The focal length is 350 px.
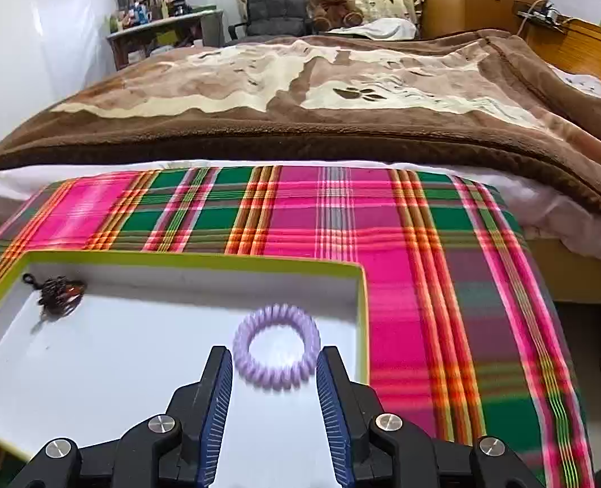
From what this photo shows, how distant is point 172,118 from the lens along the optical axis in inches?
26.11

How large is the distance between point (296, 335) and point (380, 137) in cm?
34.6

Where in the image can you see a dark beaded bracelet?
(61, 294)

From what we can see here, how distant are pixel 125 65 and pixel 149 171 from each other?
230.6 centimetres

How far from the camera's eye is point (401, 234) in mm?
271

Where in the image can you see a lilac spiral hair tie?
(277, 346)

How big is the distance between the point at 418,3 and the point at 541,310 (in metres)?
2.519

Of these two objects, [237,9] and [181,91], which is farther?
[237,9]

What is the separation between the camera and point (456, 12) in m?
1.436

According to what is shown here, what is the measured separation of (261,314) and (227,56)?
1.371 metres

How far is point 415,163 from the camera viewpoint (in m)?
0.452

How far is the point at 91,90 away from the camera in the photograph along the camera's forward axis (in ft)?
2.827

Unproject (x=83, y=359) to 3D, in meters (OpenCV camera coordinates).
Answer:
(-0.142, 0.075, 0.188)

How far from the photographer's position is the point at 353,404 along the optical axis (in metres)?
0.083

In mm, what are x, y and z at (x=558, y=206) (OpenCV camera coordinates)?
(403, -66, 430)

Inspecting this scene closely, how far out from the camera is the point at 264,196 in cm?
32.3

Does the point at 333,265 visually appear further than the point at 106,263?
No

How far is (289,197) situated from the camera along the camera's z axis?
12.57 inches

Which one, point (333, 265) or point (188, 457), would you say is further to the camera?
point (333, 265)
